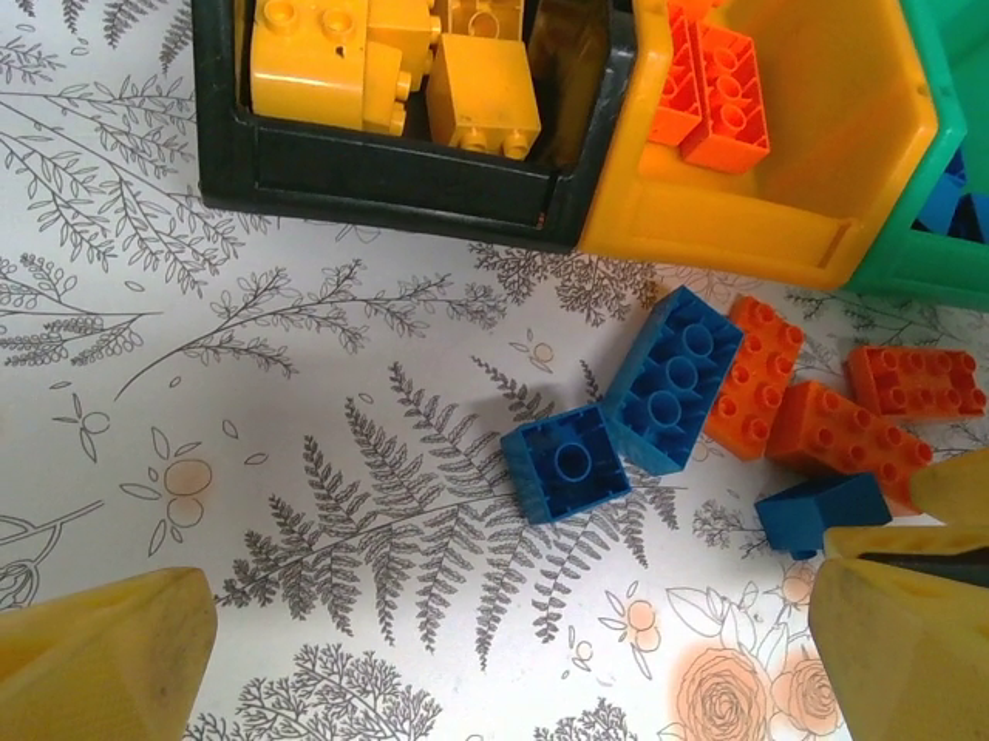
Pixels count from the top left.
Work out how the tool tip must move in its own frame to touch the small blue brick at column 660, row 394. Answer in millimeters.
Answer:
Right: 54 millimeters, down: 28 millimeters, forward: 118 millimeters
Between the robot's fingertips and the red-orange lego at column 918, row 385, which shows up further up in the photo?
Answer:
The red-orange lego at column 918, row 385
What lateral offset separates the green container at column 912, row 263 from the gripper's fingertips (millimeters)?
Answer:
Right: 167 millimeters
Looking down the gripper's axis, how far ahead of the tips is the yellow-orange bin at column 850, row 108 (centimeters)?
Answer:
Roughly 19 centimeters
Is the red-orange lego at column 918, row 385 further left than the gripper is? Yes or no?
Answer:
No
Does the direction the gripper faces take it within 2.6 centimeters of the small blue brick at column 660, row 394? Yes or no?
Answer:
No
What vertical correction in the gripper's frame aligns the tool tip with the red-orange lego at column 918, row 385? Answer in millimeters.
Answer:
Down: 46 millimeters
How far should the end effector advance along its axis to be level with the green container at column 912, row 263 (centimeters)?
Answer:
Roughly 17 centimeters
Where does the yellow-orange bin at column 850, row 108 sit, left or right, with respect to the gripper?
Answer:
Right
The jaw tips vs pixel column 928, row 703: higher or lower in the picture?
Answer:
Higher
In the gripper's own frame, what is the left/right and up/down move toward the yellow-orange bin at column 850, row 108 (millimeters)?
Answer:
Right: 137 millimeters, up: 62 millimeters
